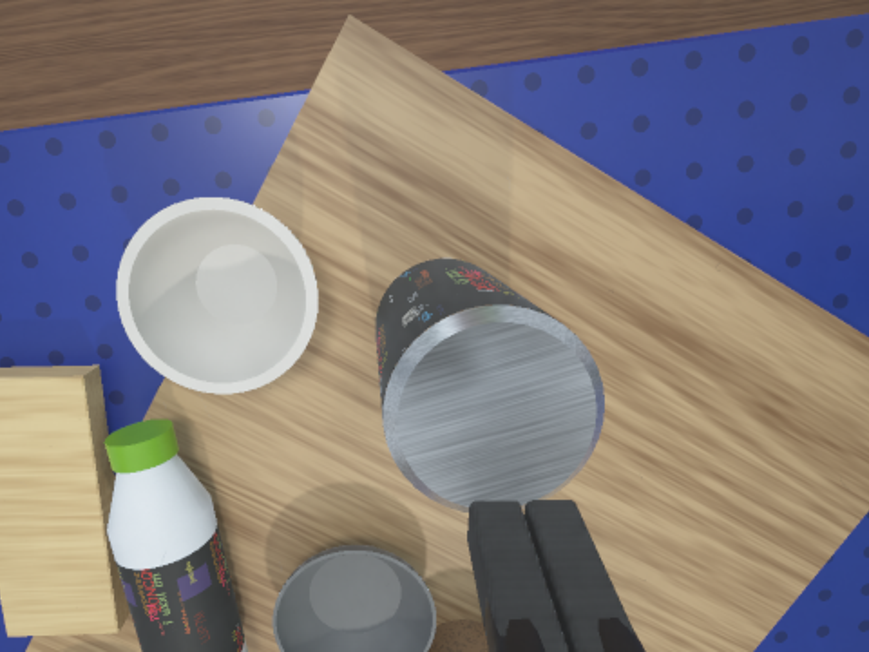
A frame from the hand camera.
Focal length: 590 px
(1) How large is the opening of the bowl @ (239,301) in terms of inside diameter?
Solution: 72mm.
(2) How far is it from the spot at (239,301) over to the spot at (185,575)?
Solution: 127mm.
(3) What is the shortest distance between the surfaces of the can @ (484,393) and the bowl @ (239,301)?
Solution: 26mm.
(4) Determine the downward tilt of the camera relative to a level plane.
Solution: 75°.
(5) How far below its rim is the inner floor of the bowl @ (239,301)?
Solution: 36mm.
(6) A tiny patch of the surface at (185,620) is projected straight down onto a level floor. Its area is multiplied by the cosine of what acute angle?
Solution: 22°.
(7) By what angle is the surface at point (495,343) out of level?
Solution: 0°.
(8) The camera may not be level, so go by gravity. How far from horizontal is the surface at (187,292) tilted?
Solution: 48°.
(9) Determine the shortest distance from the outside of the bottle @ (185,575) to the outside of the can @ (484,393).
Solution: 102mm.
